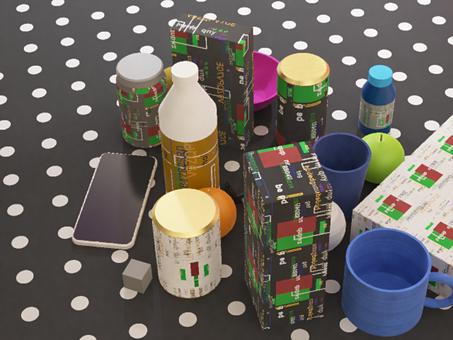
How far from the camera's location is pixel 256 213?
92.4 centimetres

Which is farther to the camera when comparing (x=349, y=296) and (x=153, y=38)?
(x=153, y=38)

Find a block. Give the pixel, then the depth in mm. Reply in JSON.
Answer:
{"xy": [137, 275], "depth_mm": 1047}

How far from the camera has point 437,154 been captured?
1133 millimetres

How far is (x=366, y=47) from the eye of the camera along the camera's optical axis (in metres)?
1.390

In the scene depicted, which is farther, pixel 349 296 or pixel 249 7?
pixel 249 7

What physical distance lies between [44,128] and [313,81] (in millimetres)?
386

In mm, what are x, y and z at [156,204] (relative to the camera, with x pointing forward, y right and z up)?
(1011, -77, -38)

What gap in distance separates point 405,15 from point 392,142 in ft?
1.222

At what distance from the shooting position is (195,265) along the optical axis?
1.010 metres

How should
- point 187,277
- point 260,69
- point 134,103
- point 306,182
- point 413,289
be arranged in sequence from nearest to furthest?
point 306,182 → point 413,289 → point 187,277 → point 134,103 → point 260,69

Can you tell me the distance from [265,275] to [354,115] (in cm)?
39.6

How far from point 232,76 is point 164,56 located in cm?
26.1

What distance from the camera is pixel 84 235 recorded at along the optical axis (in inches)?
43.94

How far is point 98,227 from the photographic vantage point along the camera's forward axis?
3.691 feet

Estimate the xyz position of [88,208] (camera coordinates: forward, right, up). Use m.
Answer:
(1.149, -0.171, -0.048)

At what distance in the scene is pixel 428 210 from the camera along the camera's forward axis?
1065mm

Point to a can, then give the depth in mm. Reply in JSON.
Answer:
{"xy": [301, 98], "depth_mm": 1154}

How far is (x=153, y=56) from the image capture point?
3.908ft
